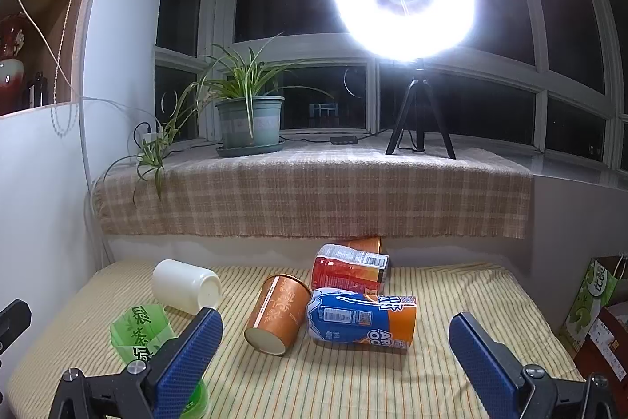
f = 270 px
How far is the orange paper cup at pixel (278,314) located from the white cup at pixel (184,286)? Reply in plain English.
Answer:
Close to 14.9 cm.
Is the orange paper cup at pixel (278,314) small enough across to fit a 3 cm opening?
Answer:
No.
